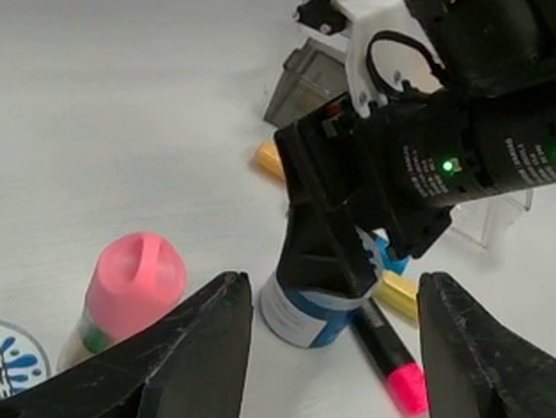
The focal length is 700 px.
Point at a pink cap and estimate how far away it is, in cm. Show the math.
Pixel: (135, 287)
Opposite edges: (94, 322), (170, 246)
Size in the image = √((170 - 94)² + (322 - 246)²) = 107 px
True size ≈ 4.9 cm
Depth = focal length × true size / size in the image = 700 × 4.9 / 107 = 32.1 cm
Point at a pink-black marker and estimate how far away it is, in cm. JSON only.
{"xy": [402, 376], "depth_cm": 48.3}
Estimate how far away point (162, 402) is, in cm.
8.4
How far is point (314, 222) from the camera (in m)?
0.382
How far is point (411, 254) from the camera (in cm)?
37.6
